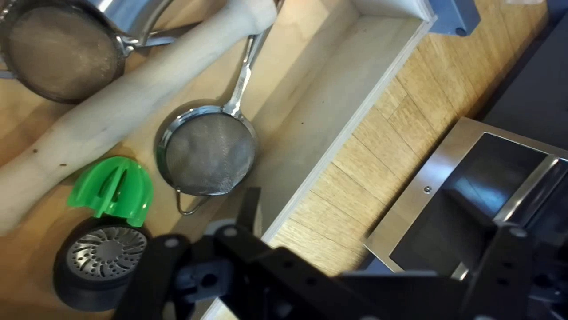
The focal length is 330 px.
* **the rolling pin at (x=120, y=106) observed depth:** 245 millimeters
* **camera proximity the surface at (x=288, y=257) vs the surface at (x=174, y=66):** The surface at (x=288, y=257)
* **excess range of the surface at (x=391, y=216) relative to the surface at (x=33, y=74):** 1198 millimeters
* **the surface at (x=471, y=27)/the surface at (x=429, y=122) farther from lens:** The surface at (x=429, y=122)
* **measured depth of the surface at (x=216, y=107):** 304 millimeters
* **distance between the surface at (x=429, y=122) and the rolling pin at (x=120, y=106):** 1362 millimeters
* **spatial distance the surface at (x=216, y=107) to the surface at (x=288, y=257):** 234 millimeters
